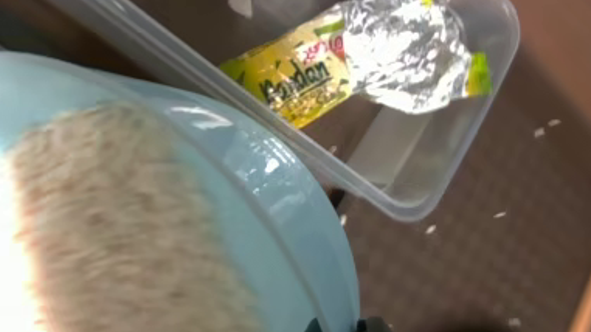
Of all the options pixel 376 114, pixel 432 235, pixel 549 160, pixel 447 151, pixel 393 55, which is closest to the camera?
pixel 447 151

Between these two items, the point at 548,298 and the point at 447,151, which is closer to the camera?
the point at 447,151

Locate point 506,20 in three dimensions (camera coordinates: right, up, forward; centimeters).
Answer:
(11.1, 7.7, 25.5)

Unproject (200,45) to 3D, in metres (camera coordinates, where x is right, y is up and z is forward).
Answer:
(-0.052, 0.067, 0.288)

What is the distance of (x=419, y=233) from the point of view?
1.153 ft

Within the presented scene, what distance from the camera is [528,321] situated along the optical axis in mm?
400

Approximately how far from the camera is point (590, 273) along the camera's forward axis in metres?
0.429

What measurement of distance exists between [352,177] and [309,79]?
0.092 meters

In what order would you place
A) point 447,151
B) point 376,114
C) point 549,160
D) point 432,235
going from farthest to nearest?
point 549,160 → point 432,235 → point 376,114 → point 447,151

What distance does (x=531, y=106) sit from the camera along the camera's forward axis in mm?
392

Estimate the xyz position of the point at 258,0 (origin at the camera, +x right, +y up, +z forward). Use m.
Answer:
(-0.021, 0.097, 0.300)

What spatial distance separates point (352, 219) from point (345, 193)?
0.061 ft

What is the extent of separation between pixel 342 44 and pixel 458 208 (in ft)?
0.529

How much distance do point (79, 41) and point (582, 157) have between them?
39.8 cm

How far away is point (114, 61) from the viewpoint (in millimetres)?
272

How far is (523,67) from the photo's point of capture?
1.268ft

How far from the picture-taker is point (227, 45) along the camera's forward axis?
294 mm

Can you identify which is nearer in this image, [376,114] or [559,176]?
[376,114]

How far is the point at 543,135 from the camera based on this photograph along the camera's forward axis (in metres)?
0.400

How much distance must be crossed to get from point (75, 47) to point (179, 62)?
9.3 centimetres

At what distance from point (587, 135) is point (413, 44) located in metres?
0.250

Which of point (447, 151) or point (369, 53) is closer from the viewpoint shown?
point (447, 151)

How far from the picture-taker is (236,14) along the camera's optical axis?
0.295 m
